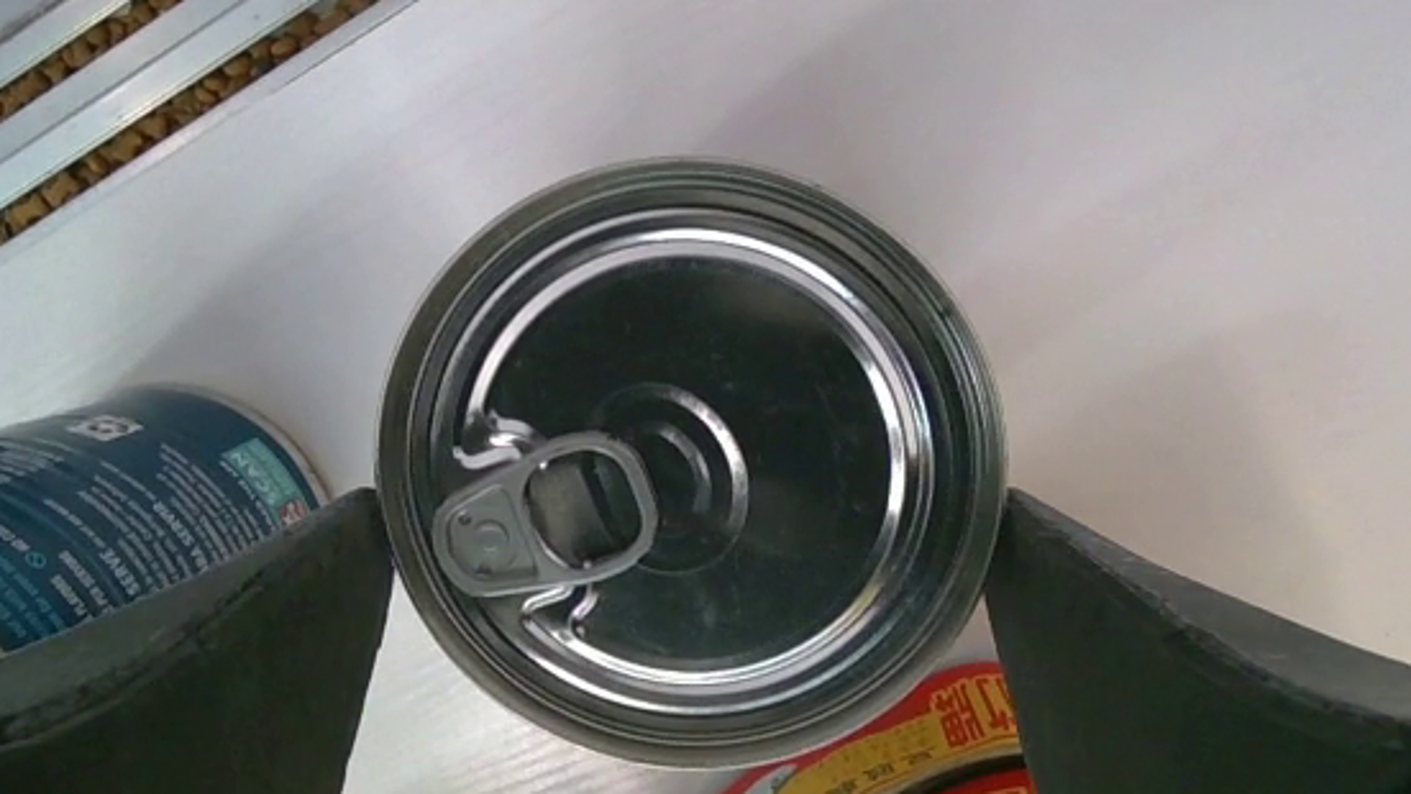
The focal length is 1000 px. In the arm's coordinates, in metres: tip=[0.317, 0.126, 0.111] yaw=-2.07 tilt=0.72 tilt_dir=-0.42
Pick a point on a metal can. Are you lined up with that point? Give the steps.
Metal can: pixel (692, 462)
Where the gripper would land if lowered straight down: (681, 517)
Error right in the image ≈ 0.002 m
Error up in the image ≈ 0.010 m
Image right, in the arm's axes = (cos(yaw), sin(yaw)) = (cos(-2.07), sin(-2.07)) = (-0.479, -0.878)
Image up, in the arm's axes = (-sin(yaw), cos(yaw)) = (0.878, -0.479)
Move = error right × image right + error up × image up = 0.002 × (-0.479, -0.878) + 0.010 × (0.878, -0.479) = (0.008, -0.007) m
Goal = tip + move = (0.317, 0.126) + (0.008, -0.007) = (0.325, 0.119) m
Distance to move = √(0.008² + (-0.007)²) = 0.011 m
Lined up (within 0.02 m)? 0.011 < 0.02, so yes
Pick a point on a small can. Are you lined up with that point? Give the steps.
Small can: pixel (26, 531)
Where the gripper would land if lowered straight down: (681, 517)
Error right in the image ≈ -0.113 m
Error up in the image ≈ -0.008 m
Image right, in the arm's axes = (cos(yaw), sin(yaw)) = (cos(-2.07), sin(-2.07)) = (-0.479, -0.878)
Image up, in the arm's axes = (-sin(yaw), cos(yaw)) = (0.878, -0.479)
Move = error right × image right + error up × image up = -0.113 × (-0.479, -0.878) + (-0.008) × (0.878, -0.479) = (0.047, 0.103) m
Goal = tip + move = (0.317, 0.126) + (0.047, 0.103) = (0.364, 0.229) m
Distance to move = √(0.047² + 0.103²) = 0.113 m
Lined up (within 0.02 m)? 0.113 ≥ 0.02, so no
